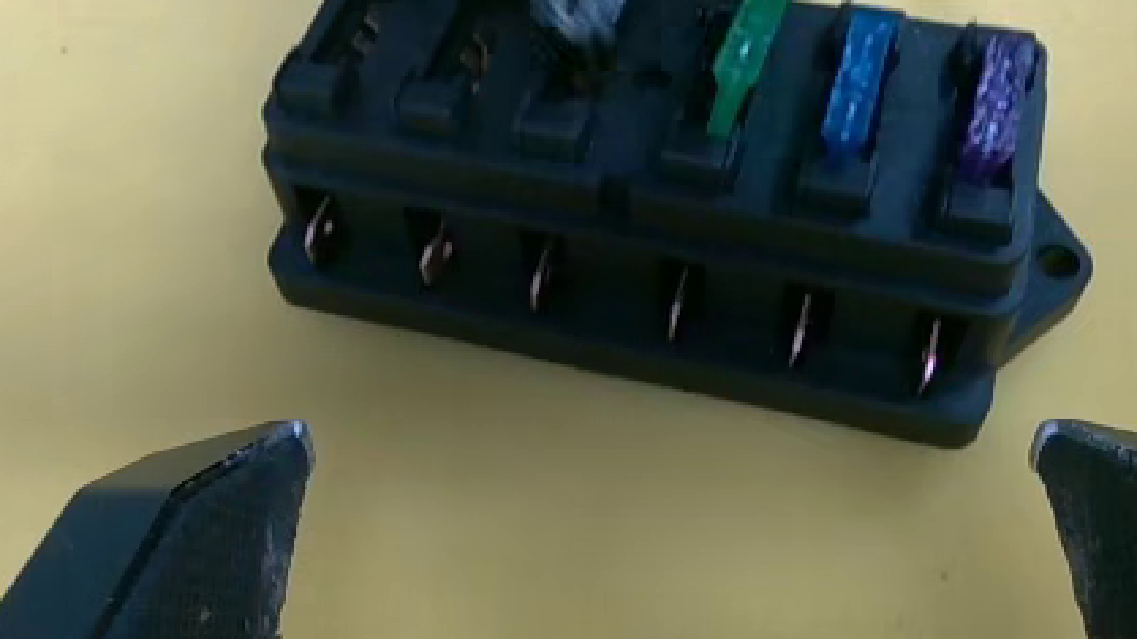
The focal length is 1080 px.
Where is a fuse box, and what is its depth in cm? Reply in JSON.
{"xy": [662, 224], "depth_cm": 12.9}
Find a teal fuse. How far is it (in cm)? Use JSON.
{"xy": [752, 53], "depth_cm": 12.8}
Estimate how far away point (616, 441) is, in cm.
14.3
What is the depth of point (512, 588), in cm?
13.0
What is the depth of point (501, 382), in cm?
14.9
